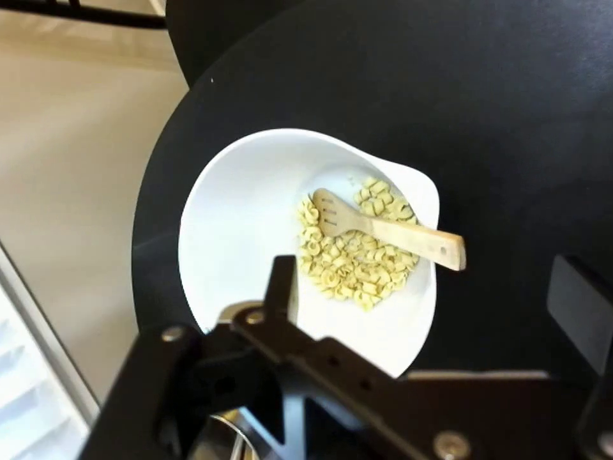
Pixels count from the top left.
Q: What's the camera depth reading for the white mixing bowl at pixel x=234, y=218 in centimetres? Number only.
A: 54.2
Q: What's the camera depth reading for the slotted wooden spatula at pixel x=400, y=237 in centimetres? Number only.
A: 40.4
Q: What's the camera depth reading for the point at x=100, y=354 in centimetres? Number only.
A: 92.6
